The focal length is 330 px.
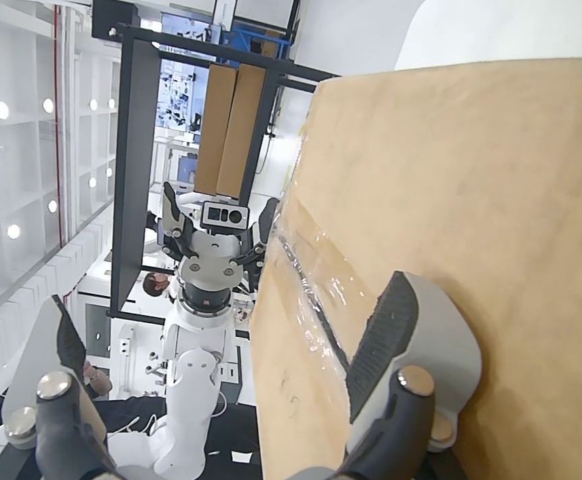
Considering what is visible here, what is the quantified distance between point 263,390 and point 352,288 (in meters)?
0.149

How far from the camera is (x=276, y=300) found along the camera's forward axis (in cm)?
26.4

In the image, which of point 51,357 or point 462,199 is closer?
point 51,357

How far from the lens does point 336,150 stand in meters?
0.204

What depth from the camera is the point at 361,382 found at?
0.295 feet

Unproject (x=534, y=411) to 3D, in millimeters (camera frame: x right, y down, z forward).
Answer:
(52, 37, 73)

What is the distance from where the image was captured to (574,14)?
0.816 feet

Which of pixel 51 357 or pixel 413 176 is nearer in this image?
pixel 51 357

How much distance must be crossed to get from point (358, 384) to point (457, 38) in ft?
1.395

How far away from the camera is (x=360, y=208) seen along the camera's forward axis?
0.159 metres

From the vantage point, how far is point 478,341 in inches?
3.48

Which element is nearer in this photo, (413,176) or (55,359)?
(55,359)

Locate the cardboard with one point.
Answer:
[492,231]

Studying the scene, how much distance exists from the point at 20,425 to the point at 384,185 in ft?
0.471

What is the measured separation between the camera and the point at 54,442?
0.058m

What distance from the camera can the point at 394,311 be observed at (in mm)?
94

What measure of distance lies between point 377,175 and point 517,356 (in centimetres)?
9.4

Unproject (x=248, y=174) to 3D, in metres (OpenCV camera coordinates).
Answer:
(-0.101, -0.157, 0.807)
